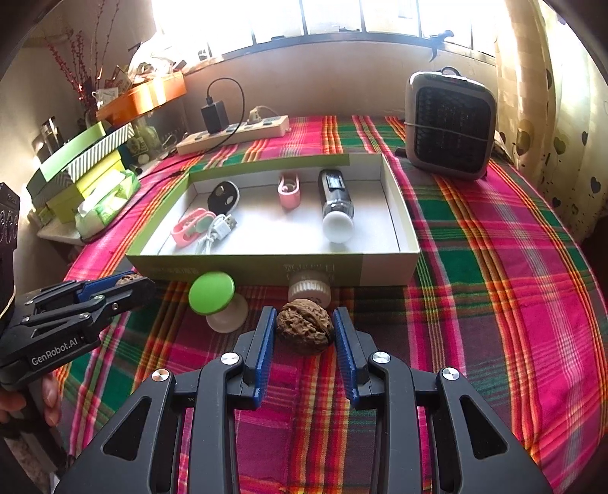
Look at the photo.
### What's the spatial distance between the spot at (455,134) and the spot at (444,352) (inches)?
9.3in

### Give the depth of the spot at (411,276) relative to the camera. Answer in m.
0.148m

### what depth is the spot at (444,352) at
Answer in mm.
120mm

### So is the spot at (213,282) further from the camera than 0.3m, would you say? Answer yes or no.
No

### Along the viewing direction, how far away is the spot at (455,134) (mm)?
202mm

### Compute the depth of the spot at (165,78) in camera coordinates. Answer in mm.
390mm

